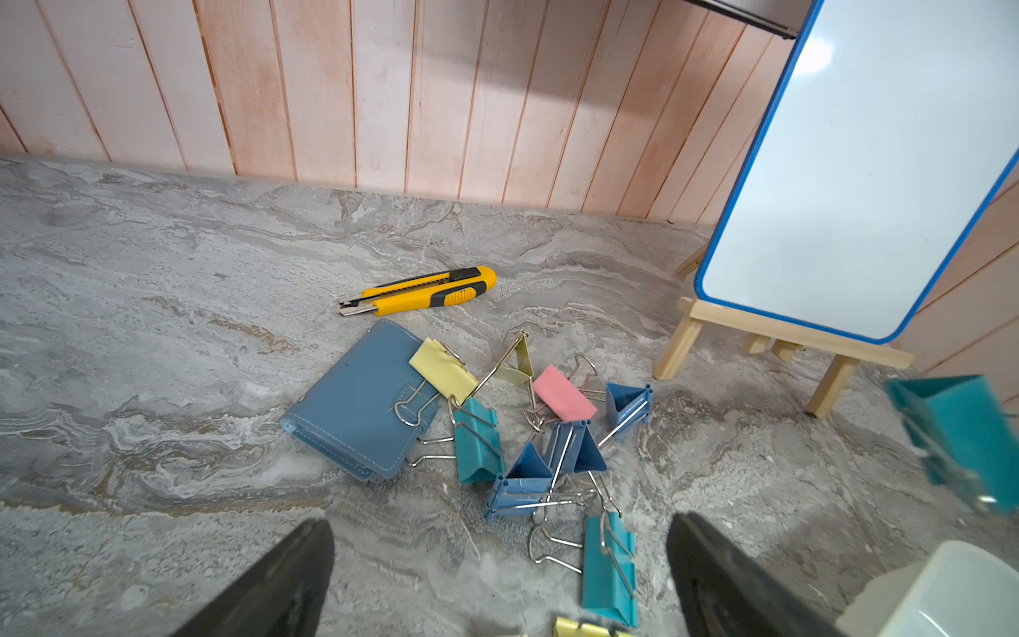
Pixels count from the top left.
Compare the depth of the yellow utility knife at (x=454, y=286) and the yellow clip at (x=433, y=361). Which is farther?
The yellow utility knife.

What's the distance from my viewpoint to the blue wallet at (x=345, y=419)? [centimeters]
22.9 cm.

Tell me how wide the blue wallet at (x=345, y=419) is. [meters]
0.076 m.

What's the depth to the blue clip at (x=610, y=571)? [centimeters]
21.5 cm.

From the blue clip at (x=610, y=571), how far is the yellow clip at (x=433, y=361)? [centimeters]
17.0 cm.

